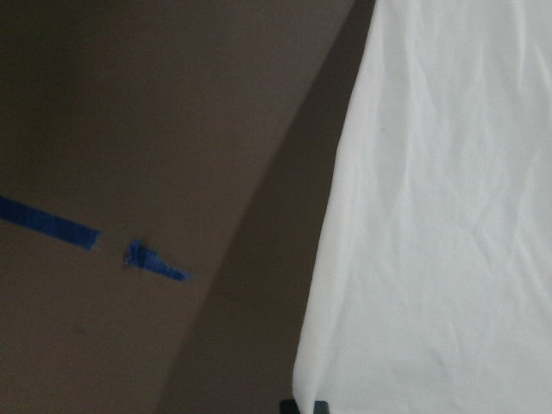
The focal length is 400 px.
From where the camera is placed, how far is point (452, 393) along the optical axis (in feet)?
0.82

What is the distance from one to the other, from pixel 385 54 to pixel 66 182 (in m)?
0.18

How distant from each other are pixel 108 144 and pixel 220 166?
57mm

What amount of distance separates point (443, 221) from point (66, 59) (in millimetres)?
223

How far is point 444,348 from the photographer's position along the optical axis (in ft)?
0.81

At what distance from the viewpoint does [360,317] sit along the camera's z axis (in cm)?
23.3

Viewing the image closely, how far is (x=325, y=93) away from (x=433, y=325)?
153 mm

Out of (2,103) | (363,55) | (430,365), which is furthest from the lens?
(430,365)

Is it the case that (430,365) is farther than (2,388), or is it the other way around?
(430,365)

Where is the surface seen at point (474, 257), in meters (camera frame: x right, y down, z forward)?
(0.122, 0.030, 0.248)

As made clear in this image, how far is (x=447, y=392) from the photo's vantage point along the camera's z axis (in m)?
0.25

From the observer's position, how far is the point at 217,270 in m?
0.21

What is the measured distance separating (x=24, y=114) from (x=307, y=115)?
0.464 ft

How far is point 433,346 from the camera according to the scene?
9.66 inches

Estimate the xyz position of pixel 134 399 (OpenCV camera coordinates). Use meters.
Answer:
(-0.075, 0.100, 0.210)

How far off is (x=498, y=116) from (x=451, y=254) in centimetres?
8.8

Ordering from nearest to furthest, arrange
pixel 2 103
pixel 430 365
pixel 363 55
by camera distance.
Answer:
pixel 2 103, pixel 363 55, pixel 430 365

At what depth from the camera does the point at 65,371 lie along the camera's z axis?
20.4 cm

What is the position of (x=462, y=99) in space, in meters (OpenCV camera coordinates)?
(0.111, -0.065, 0.238)

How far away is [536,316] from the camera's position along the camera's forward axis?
25.6 cm

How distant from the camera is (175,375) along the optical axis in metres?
0.21

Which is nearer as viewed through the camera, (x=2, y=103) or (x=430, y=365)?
(x=2, y=103)
